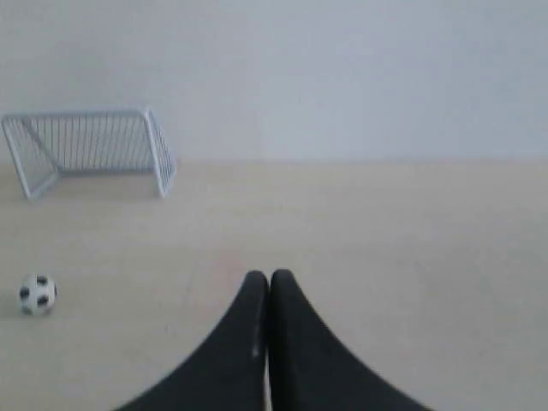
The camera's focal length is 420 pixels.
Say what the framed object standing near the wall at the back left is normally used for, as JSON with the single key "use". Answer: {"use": "scoring in soccer by getting a ball into it"}
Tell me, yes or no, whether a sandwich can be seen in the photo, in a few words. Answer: No, there's no sandwich.
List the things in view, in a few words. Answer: Soccer ball, goal, dark gripper, wall, floor
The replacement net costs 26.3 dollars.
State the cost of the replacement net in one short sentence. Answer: The replacement net costs 26.3 dollars.
Distance from camera: which is greater, the ball at (38,294) or the goal at (86,145)? Return JSON. Answer: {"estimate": "goal"}
